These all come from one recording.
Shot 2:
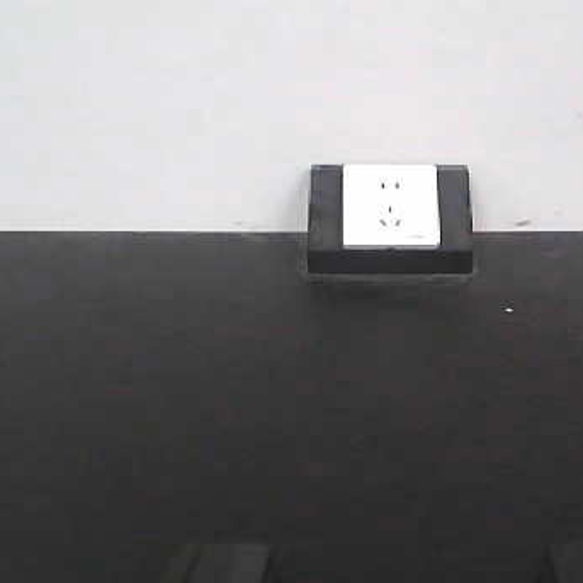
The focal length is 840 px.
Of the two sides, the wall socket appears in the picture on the right.
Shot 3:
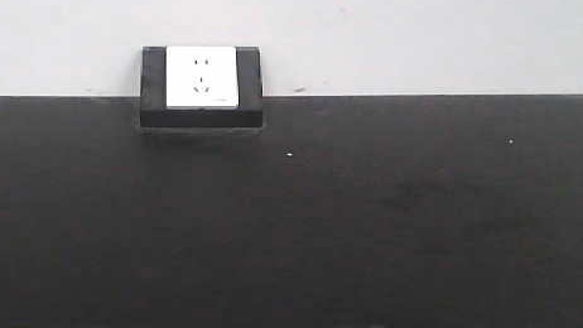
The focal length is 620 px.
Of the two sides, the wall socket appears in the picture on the left.
